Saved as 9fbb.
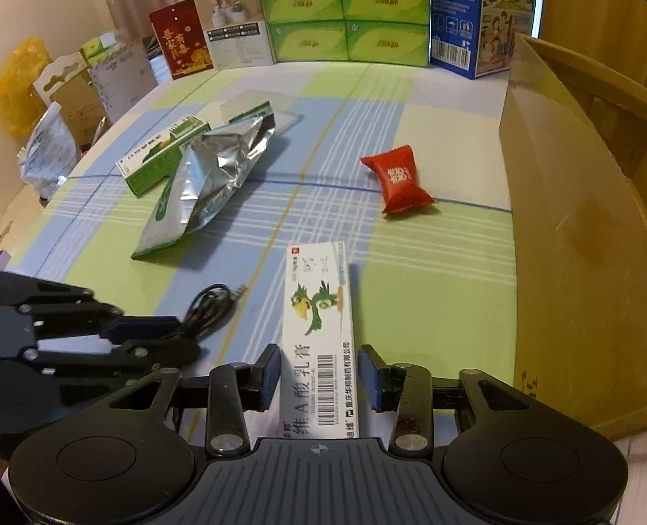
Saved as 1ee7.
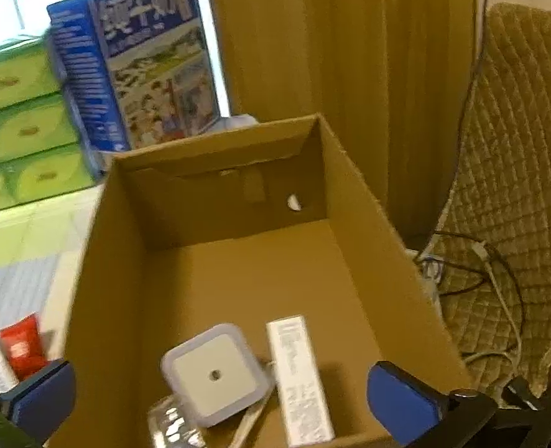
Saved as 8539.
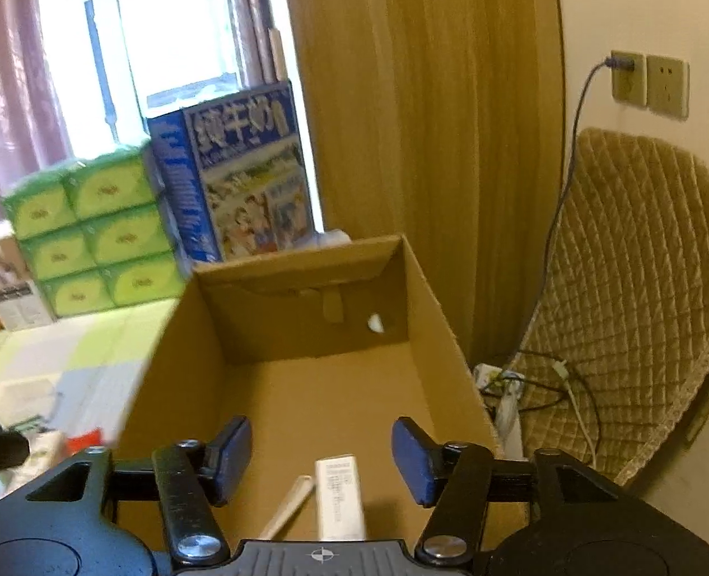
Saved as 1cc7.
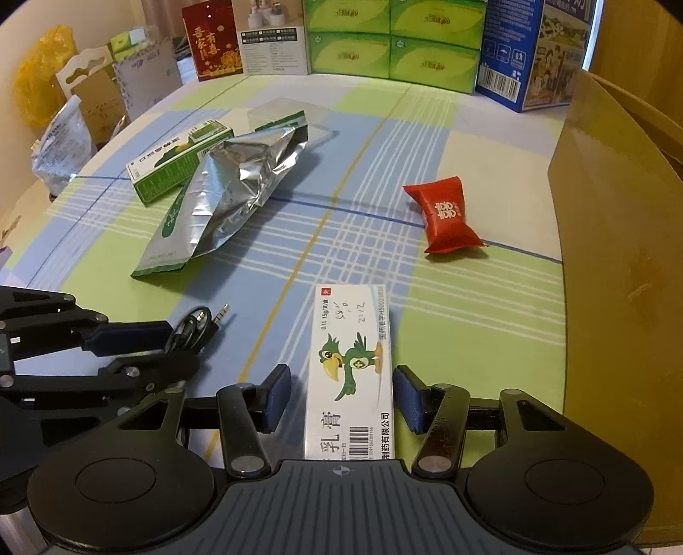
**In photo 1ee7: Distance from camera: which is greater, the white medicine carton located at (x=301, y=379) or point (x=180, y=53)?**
Point (x=180, y=53), it's more distant.

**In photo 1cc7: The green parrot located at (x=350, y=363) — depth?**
0.13 meters from the camera.

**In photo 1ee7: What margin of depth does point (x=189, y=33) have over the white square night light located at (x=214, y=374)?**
Estimated 0.34 meters.

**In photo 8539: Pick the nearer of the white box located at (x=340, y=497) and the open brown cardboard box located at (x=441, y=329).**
The white box is closer to the camera.

